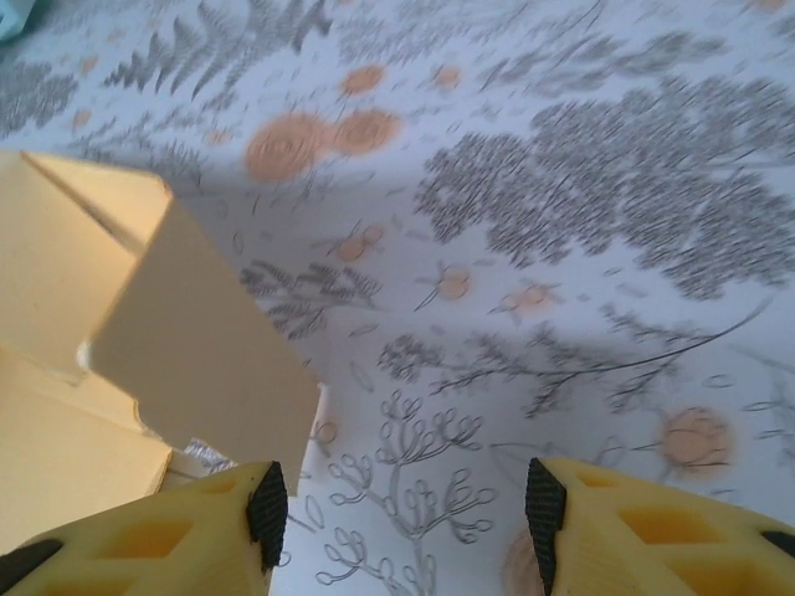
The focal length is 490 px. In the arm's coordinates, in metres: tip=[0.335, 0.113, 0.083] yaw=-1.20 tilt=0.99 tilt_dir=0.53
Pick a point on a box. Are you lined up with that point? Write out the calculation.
Box: at (139, 350)
Spot straight below the gripper: (455, 518)
Offset right in the image ≈ -0.045 m
Offset up in the image ≈ 0.021 m
Image right, in the arm's axes = (cos(yaw), sin(yaw)) = (cos(-1.20), sin(-1.20)) = (0.362, -0.932)
Image up, in the arm's axes = (-sin(yaw), cos(yaw)) = (0.932, 0.362)
Move = offset right × image right + offset up × image up = -0.045 × (0.362, -0.932) + 0.021 × (0.932, 0.362) = (0.003, 0.050) m
Target = tip + move = (0.335, 0.113) + (0.003, 0.050) = (0.338, 0.163) m
Length of the move = √(0.003² + 0.050²) = 0.050 m
Lined up (within 0.02 m)? 0.050 ≥ 0.02, so no
